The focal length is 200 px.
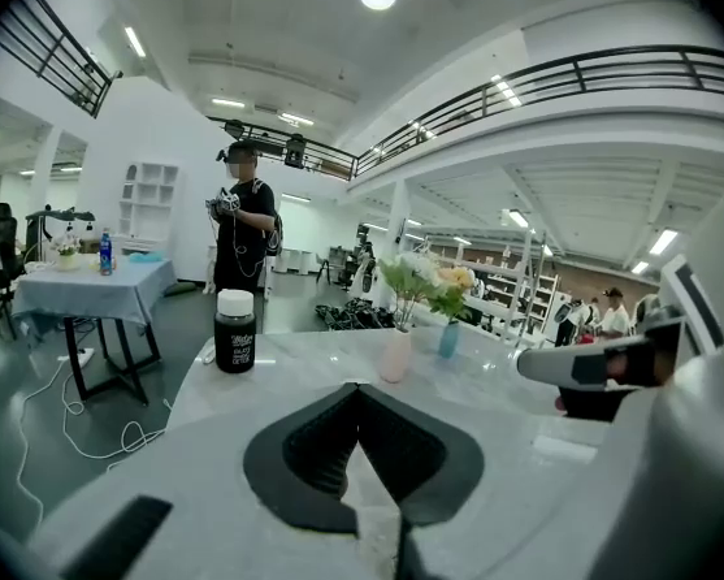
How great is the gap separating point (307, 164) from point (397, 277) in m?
5.41

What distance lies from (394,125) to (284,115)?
9.703 feet

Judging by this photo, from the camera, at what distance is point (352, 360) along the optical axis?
491 millimetres

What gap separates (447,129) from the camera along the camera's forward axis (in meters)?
2.38

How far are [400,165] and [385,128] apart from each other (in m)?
2.23

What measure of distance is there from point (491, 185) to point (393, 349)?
11.900ft

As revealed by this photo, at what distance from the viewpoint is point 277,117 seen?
13.004ft

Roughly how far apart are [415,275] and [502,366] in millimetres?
529

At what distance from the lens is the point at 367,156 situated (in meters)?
4.64

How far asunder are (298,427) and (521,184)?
140.89 inches

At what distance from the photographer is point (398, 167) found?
3115 millimetres

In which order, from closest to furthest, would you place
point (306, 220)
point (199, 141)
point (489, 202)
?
point (199, 141) < point (489, 202) < point (306, 220)

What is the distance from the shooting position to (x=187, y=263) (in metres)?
2.44

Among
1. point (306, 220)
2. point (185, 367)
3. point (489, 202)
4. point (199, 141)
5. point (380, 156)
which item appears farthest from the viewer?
point (306, 220)

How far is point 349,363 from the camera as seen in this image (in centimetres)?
47.4

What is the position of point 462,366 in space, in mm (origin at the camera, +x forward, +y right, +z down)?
(561, 315, 240)

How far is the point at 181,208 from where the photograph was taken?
218.2 centimetres

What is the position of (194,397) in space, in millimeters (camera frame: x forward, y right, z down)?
(243, -278, 181)

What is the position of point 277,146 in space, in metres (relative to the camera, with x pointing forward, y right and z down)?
(3.881, -2.029, -3.474)

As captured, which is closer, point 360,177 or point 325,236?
point 360,177

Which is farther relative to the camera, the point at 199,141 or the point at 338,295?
the point at 338,295

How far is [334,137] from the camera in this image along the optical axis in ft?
16.04
